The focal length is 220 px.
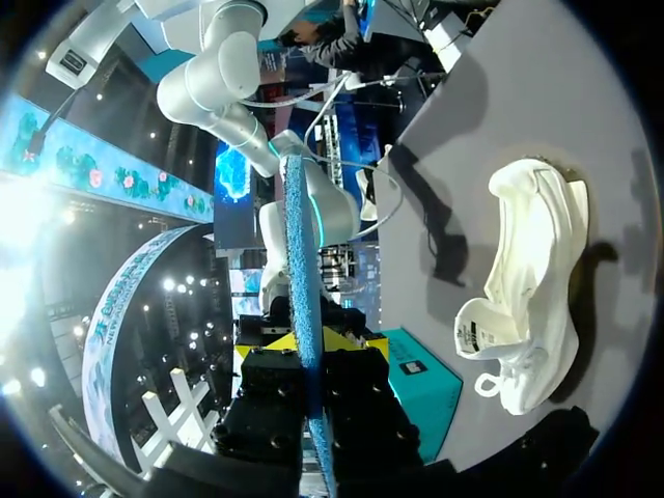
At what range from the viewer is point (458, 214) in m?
0.362

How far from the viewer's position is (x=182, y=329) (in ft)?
14.588

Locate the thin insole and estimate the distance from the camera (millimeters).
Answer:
(300,271), 78 millimeters

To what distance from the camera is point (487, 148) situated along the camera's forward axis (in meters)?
0.248

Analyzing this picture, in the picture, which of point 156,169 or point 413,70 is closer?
point 413,70

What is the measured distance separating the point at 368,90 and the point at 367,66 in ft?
4.341

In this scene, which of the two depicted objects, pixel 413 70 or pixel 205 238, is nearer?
pixel 413 70

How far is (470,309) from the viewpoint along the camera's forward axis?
15.7cm

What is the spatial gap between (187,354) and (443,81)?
643.3 cm

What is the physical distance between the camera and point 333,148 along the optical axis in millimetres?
2350

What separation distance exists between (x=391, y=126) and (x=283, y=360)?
9.131ft

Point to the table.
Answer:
[534, 271]

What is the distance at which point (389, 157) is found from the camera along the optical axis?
2.301 feet

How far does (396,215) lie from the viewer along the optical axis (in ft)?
2.313

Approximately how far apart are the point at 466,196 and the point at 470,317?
0.266 meters

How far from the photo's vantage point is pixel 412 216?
1.899 ft

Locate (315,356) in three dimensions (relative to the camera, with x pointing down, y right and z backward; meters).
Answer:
(0.041, -0.003, -0.077)

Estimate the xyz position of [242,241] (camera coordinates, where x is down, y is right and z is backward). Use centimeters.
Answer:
(-7.7, -88.9, -226.9)
